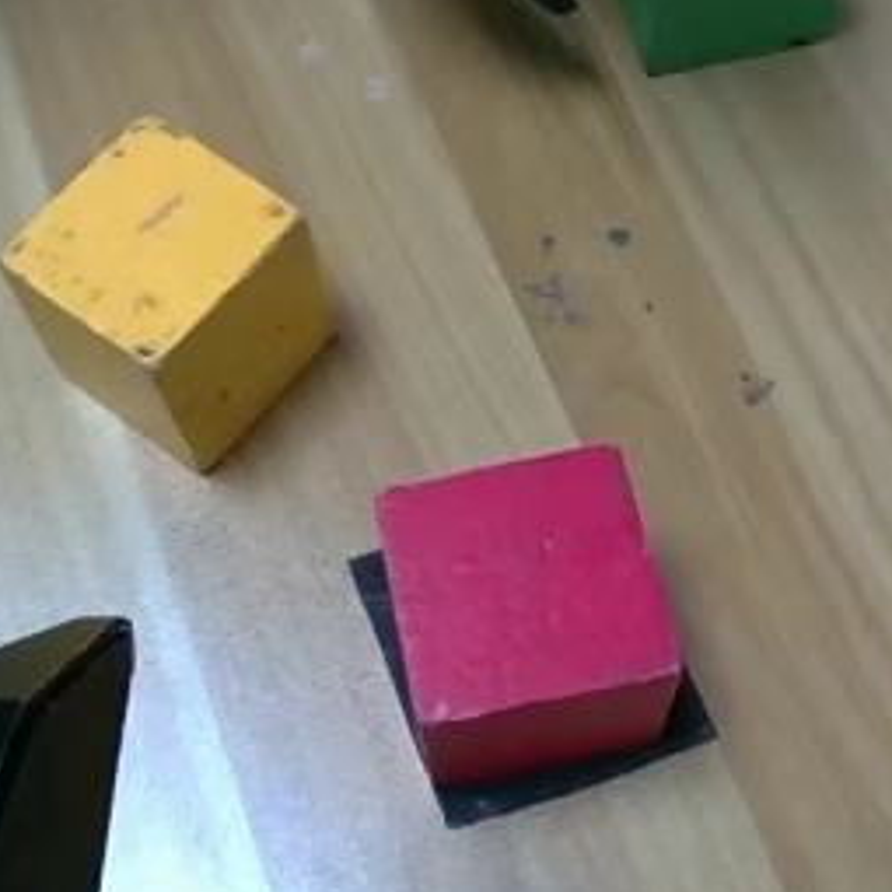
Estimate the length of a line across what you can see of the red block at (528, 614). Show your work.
Real size ~ 4.1 cm
Edges: (400, 642), (663, 586)
Apparent size = sqrt((663 - 400)**2 + (642 - 586)**2) = 269 px
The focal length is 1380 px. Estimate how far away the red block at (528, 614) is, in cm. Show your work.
Depth = focal length * real size / apparent size = 1380 * 4.1 / 269 = 21.0 cm
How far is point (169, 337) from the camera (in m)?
0.234
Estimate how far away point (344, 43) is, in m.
0.302
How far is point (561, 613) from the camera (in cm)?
20.7
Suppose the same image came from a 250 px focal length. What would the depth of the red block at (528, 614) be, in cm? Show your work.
Depth = focal length * real size / apparent size = 250 * 4.1 / 269 = 3.8 cm
